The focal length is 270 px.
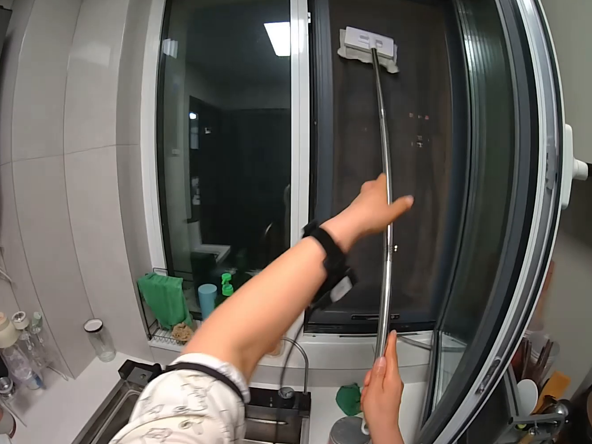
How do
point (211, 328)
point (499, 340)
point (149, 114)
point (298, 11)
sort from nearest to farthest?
point (211, 328) < point (499, 340) < point (298, 11) < point (149, 114)

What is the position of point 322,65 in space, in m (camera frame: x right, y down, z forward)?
(0.091, -0.489, 0.750)

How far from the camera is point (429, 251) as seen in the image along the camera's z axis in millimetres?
895

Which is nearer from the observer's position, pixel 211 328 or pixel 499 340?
pixel 211 328

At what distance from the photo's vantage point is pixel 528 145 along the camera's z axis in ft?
0.814

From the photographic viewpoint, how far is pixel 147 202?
0.811 meters

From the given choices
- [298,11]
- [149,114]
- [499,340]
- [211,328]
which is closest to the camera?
[211,328]

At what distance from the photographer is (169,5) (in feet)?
2.180

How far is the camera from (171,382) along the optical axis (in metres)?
0.176

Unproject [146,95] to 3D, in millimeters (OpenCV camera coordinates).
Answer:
(-480, -417, 724)

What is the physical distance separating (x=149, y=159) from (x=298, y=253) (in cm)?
71.1

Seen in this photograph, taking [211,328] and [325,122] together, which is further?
[325,122]

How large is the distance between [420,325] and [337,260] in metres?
0.846

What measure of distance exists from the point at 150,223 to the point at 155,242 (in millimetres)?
66

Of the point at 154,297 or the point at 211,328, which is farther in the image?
the point at 154,297

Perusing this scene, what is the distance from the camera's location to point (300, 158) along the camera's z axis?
29.92 inches

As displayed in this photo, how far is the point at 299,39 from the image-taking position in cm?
66.6

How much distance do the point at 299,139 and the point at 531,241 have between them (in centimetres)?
62.9

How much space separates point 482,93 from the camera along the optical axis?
0.596m

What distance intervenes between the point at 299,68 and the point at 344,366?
93.4cm

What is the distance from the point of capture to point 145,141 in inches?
29.95

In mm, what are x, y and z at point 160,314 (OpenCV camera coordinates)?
(-449, 313, 794)

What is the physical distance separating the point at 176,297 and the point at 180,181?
0.573 m
